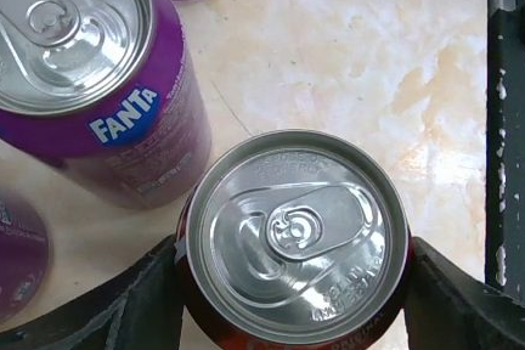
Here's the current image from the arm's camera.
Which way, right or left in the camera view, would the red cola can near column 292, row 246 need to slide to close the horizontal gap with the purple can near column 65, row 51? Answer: left
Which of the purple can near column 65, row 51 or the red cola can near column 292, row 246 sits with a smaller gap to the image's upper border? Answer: the purple can
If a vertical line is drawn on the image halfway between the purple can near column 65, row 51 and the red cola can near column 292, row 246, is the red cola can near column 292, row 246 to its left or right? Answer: right
